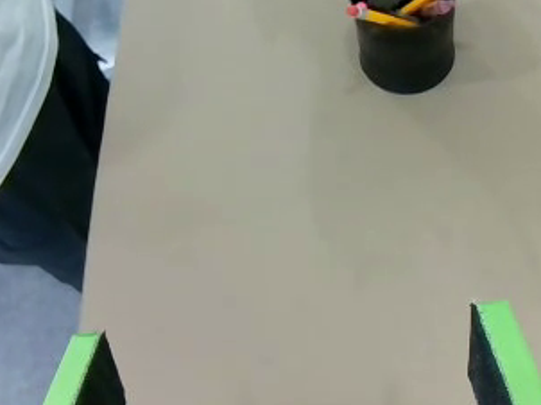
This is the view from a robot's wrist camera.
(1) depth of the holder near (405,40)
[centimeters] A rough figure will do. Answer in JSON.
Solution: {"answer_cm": 46}
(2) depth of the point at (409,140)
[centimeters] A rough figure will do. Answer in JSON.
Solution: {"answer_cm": 51}
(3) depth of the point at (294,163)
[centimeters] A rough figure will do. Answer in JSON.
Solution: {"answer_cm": 53}
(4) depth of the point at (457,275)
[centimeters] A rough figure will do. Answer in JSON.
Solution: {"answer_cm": 47}
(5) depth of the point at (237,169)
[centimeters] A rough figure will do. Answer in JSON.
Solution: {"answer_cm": 54}
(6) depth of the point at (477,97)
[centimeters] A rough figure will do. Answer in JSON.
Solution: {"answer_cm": 51}
